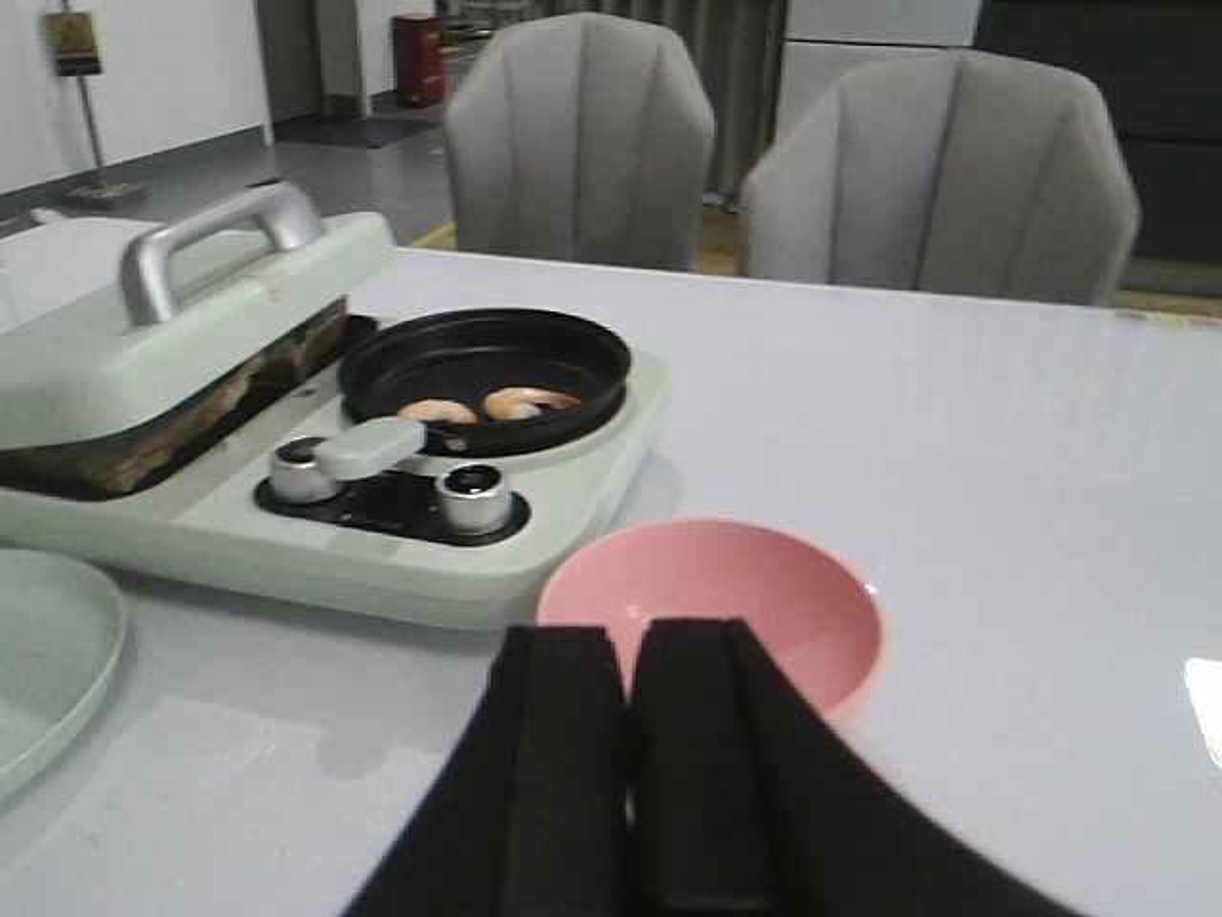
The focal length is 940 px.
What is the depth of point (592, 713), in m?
0.09
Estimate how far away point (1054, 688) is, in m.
0.41
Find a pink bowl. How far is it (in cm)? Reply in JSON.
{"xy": [676, 568], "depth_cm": 40.5}
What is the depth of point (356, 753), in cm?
37.7
